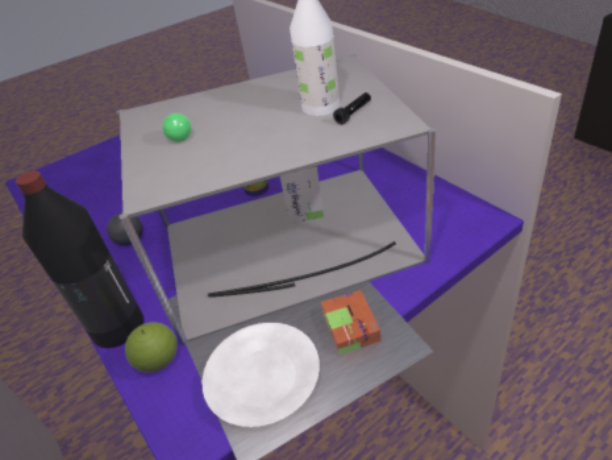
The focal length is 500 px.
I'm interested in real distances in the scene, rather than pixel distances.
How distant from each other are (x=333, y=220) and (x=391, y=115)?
0.296 metres

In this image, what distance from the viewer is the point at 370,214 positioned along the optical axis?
0.991m

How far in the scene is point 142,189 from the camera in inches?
27.03

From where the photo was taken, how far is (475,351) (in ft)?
4.205

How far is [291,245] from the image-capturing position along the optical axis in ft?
3.126

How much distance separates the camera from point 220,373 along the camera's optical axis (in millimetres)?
754

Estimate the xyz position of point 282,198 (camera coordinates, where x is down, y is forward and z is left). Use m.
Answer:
(-0.068, 1.070, 0.050)

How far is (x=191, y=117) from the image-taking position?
0.827m

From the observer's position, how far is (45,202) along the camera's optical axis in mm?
675

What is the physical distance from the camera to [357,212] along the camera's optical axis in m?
1.000

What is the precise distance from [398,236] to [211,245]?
363 millimetres

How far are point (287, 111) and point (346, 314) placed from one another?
337 millimetres

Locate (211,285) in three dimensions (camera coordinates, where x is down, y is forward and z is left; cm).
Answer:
(9.9, 90.3, 16.9)

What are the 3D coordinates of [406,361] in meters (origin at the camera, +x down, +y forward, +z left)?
(0.195, 0.736, -0.149)

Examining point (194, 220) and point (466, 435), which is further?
point (466, 435)

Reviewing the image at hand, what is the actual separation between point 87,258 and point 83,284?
0.042 m

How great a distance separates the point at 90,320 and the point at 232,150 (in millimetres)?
345

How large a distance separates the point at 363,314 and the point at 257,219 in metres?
0.349

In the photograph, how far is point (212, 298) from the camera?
879mm
